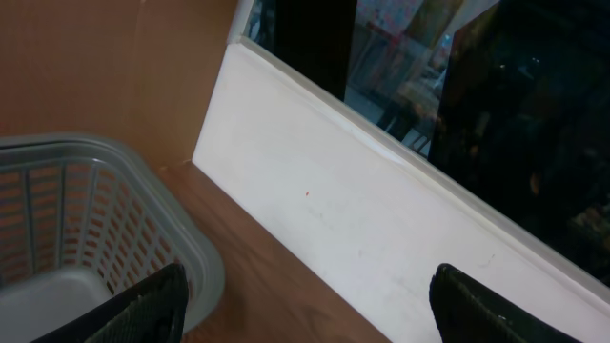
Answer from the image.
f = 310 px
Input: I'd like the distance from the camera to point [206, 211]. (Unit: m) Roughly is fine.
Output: 0.78 m
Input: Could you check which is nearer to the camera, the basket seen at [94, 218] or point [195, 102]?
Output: the basket seen at [94, 218]
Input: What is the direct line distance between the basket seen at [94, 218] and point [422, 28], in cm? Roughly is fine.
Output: 61 cm
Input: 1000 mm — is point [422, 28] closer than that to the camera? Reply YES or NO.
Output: YES
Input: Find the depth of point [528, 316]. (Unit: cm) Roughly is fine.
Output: 6 cm
